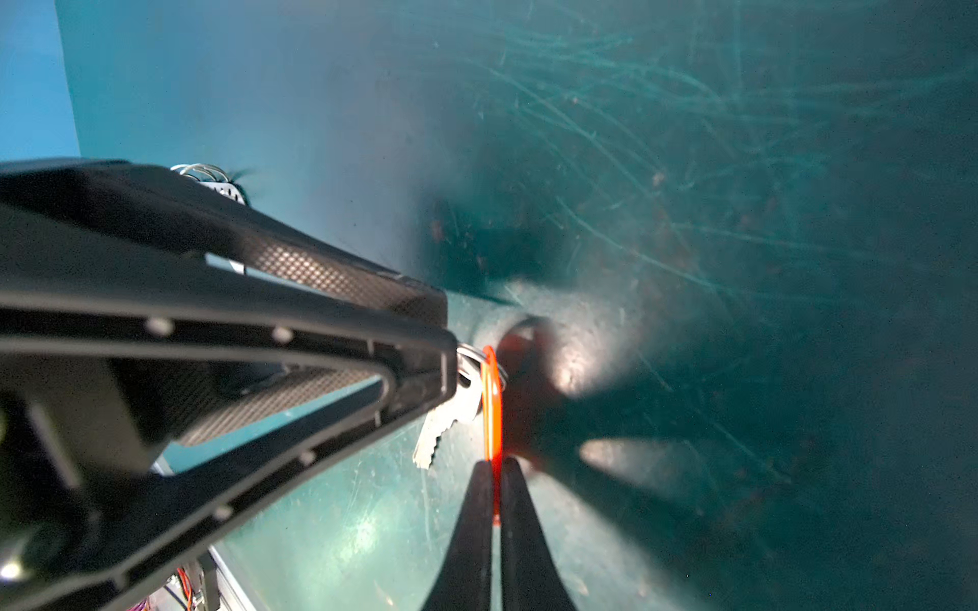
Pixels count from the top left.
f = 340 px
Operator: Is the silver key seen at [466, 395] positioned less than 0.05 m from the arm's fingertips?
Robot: yes
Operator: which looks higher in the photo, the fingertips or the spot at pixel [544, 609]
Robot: the fingertips
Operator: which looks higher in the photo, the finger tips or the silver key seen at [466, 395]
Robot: the silver key seen at [466, 395]
